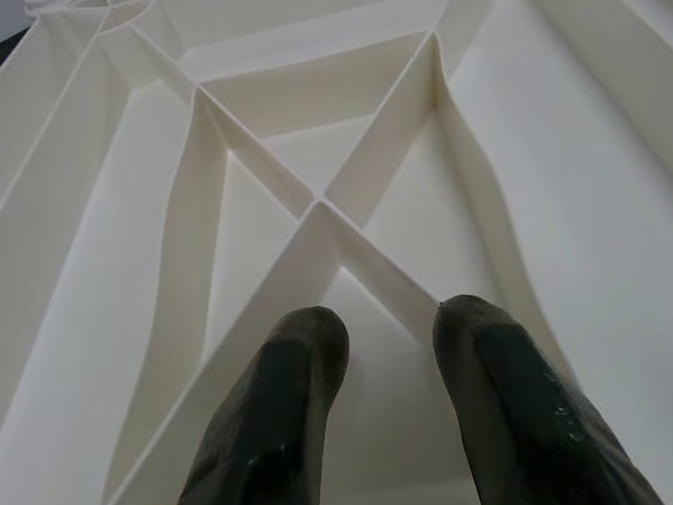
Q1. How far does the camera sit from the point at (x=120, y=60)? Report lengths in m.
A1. 0.22 m

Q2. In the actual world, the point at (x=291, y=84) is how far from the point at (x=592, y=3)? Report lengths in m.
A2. 0.11 m

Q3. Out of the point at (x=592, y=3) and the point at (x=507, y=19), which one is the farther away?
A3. the point at (x=507, y=19)

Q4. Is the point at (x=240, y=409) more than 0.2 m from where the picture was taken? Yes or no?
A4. no

